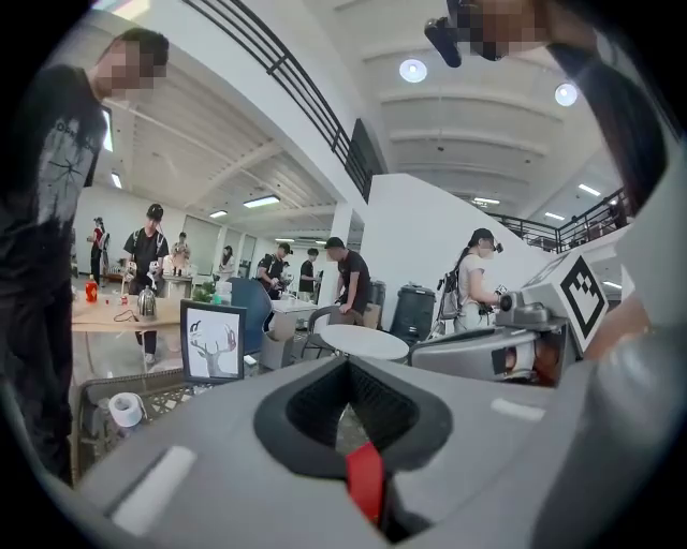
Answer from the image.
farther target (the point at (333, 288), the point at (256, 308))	point at (333, 288)
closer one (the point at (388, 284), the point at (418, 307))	point at (418, 307)
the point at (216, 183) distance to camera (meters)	2.5
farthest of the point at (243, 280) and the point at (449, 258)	point at (449, 258)
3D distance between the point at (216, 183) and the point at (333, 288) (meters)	3.2
